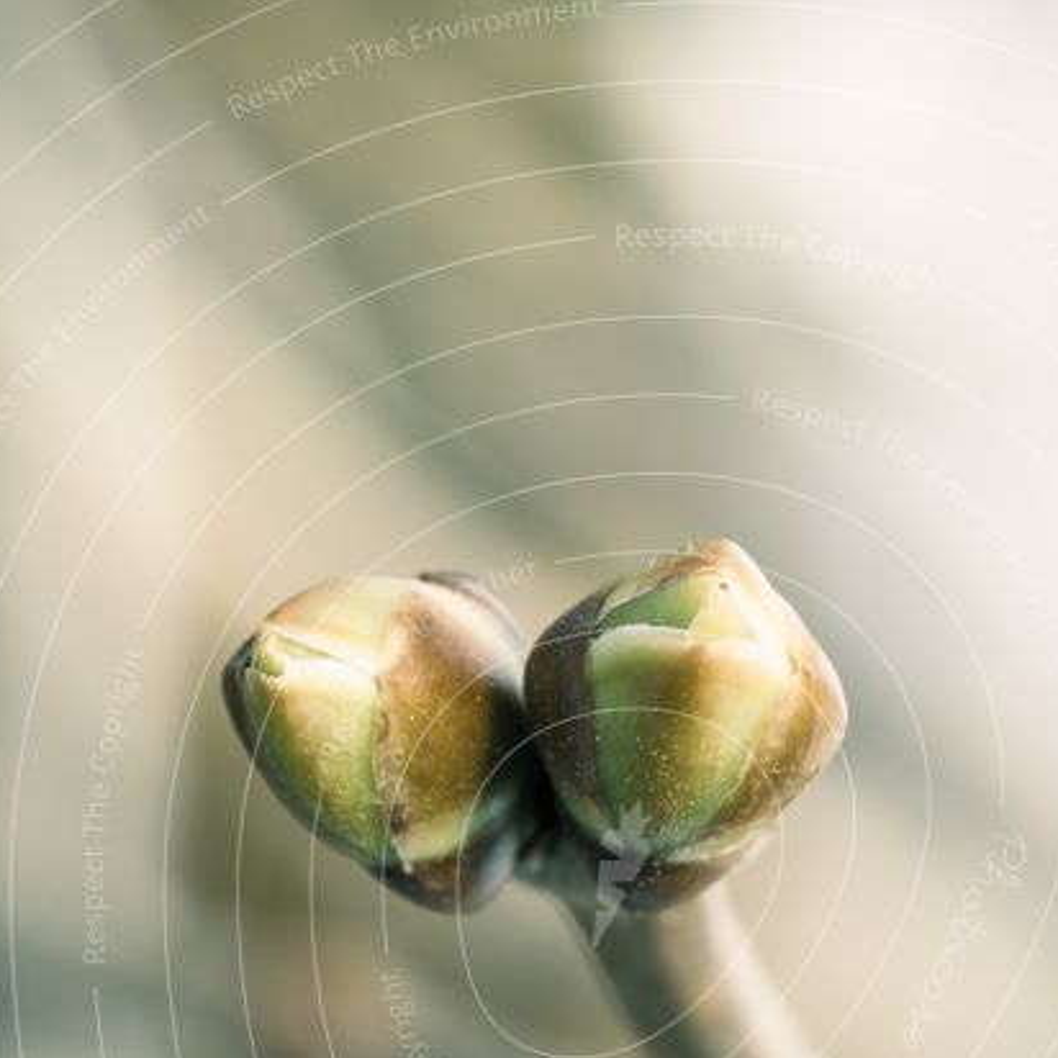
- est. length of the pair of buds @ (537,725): 1.6 centimeters
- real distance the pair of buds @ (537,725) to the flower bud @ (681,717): 0.5 centimeters
